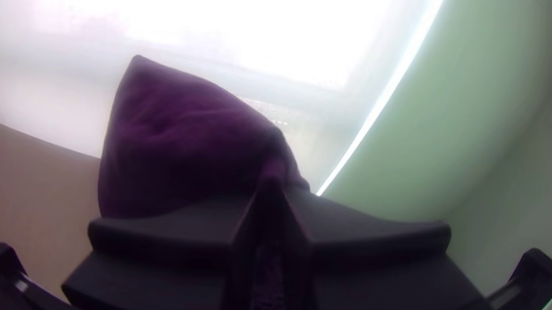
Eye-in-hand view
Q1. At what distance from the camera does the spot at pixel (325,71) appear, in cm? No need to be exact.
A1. The camera sees the spot at pixel (325,71) at a depth of 53 centimetres.

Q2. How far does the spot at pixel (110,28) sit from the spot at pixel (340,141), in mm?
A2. The direct distance between the spot at pixel (340,141) and the spot at pixel (110,28) works out to 666 millimetres.

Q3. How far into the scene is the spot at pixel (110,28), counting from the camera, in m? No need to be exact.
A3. In camera coordinates, the spot at pixel (110,28) has a depth of 0.39 metres.

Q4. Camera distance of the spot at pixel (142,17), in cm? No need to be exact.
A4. Looking through the camera, the spot at pixel (142,17) is about 39 centimetres away.

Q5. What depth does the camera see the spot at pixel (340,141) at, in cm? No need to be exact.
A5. From where the picture was taken, the spot at pixel (340,141) is about 69 centimetres away.

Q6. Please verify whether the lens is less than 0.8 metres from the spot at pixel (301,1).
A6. Yep

